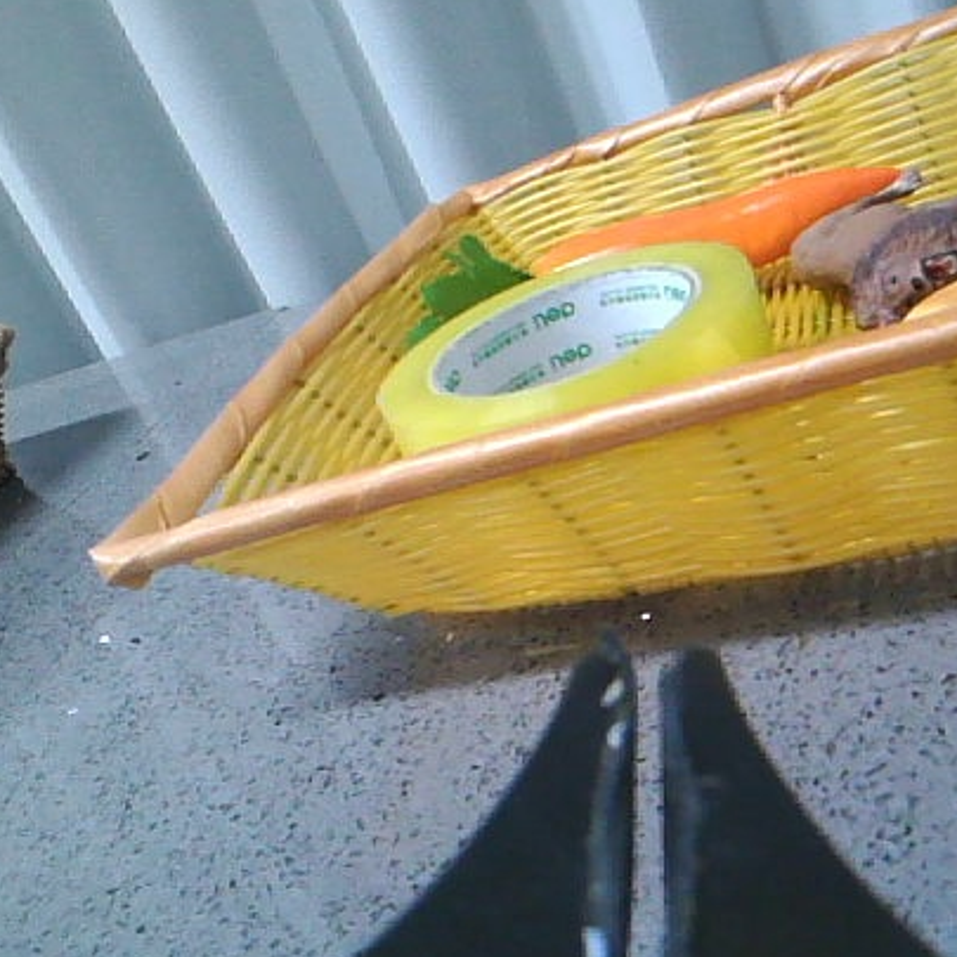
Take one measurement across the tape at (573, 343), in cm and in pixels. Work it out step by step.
Actual size ≈ 11.1 cm
Edges: (376, 395), (759, 283)
Size in pixels = √((759 − 376)² + (395 − 283)²) = 399 px
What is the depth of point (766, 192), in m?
0.425
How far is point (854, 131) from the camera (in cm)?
45.2
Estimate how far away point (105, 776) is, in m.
0.314
